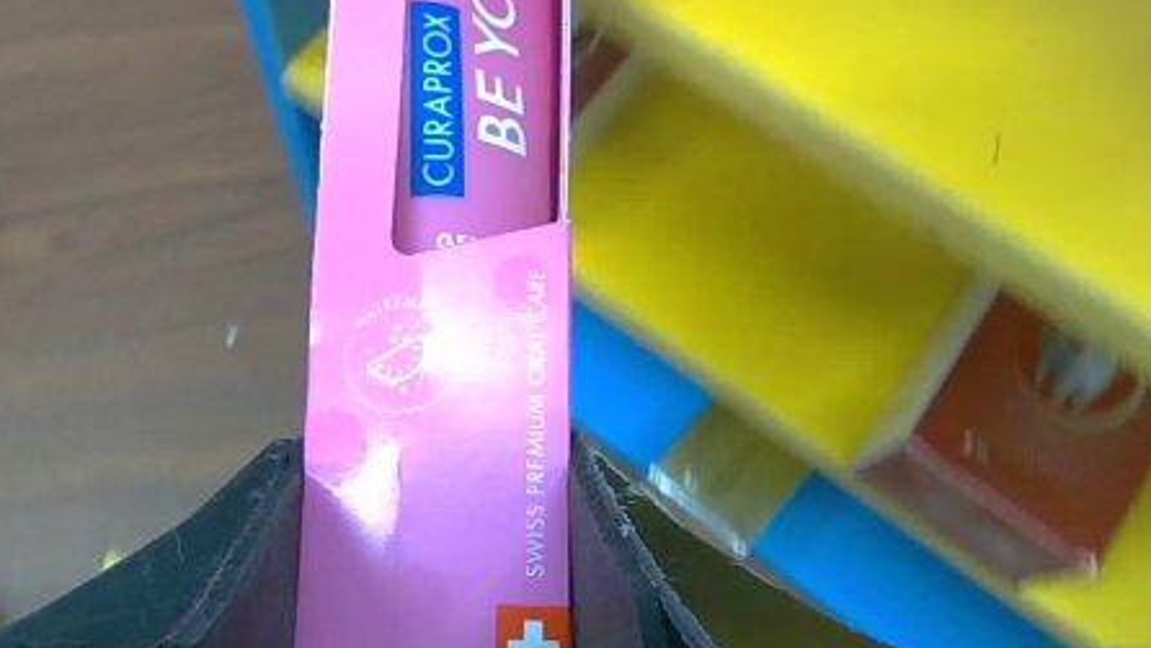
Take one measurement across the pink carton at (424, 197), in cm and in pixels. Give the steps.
Real size ≈ 3.3 cm
Endpoints: (320, 197), (562, 197)
Size in pixels = 562 − 320 = 242 px
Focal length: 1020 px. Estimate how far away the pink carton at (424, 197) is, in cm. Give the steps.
Depth = focal length × real size / size in pixels = 1020 × 3.3 / 242 = 13.9 cm
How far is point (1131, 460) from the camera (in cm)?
25.6
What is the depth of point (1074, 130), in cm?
18.3
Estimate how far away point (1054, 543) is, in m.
0.250
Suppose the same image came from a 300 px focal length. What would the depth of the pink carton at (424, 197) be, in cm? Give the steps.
Depth = focal length × real size / size in pixels = 300 × 3.3 / 242 = 4.1 cm
